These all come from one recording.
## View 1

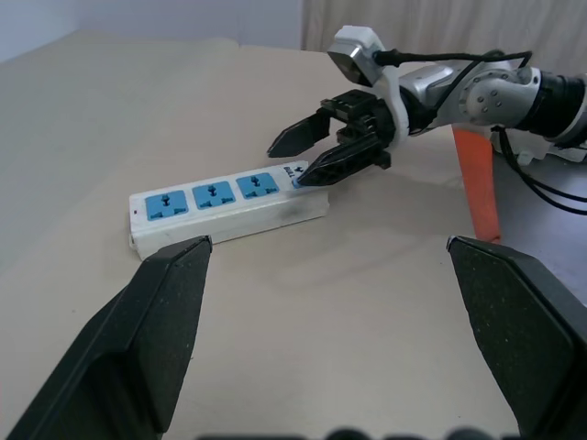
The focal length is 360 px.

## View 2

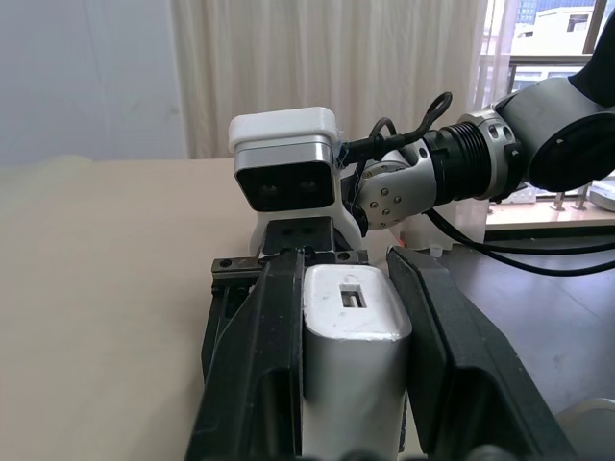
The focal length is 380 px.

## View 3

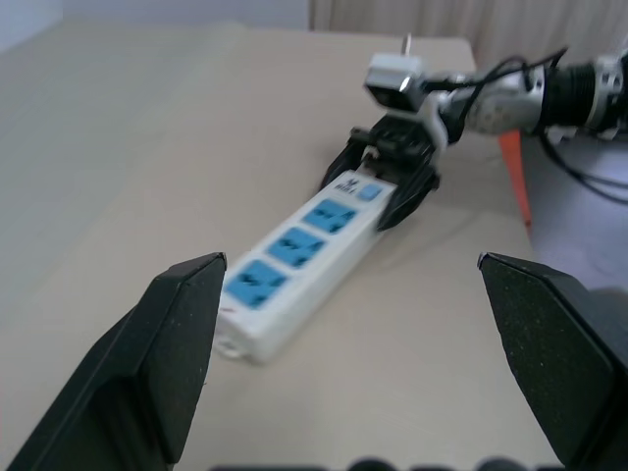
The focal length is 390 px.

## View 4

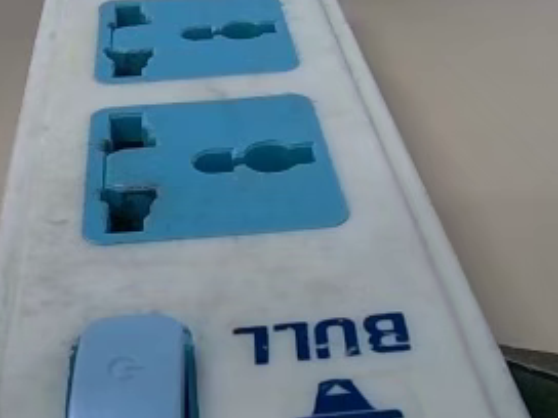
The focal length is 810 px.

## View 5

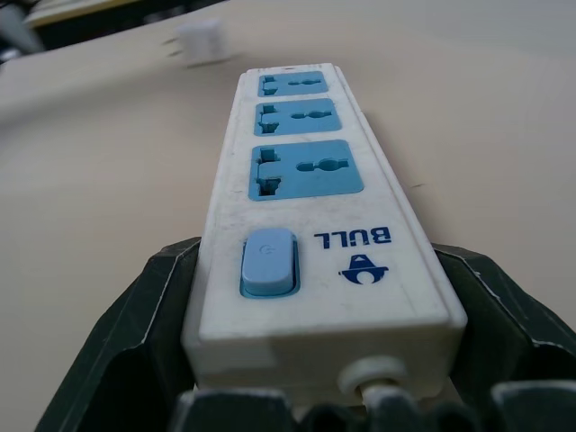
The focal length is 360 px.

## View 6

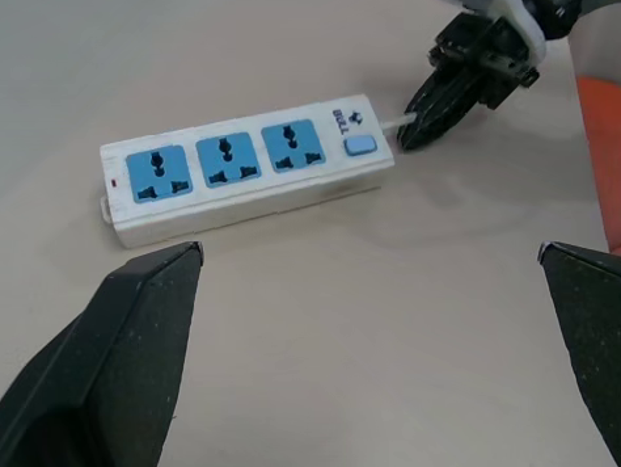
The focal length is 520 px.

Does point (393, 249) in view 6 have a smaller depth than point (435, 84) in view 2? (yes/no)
Yes.

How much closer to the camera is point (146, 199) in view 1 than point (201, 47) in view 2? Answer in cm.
99.7

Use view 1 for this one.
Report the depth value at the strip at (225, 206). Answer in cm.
31.3

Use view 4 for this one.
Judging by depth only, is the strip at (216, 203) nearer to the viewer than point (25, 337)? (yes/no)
No.

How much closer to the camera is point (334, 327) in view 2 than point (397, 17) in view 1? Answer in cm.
103.0

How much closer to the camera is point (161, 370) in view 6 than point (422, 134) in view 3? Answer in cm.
24.8

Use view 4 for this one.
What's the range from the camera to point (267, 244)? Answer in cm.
9.1

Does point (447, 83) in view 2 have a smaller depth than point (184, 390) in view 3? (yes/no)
No.

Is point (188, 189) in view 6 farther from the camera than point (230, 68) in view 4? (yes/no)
Yes.

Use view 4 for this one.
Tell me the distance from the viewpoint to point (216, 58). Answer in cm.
13.2

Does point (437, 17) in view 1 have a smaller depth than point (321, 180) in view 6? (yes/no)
No.

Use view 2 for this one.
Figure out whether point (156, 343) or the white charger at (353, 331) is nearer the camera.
white charger at (353, 331)

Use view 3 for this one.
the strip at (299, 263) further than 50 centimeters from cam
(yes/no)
No.

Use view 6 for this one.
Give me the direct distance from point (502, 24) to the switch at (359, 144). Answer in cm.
11.7

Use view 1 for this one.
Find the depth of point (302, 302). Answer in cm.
27.7

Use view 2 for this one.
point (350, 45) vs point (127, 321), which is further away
point (350, 45)

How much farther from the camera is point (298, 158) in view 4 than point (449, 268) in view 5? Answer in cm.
3.6

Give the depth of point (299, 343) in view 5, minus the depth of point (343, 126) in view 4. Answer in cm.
-4.9

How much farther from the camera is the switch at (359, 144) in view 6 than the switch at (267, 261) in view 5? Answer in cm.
25.6

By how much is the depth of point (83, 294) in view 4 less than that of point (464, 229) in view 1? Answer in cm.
26.2

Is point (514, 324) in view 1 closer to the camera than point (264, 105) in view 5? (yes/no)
Yes.

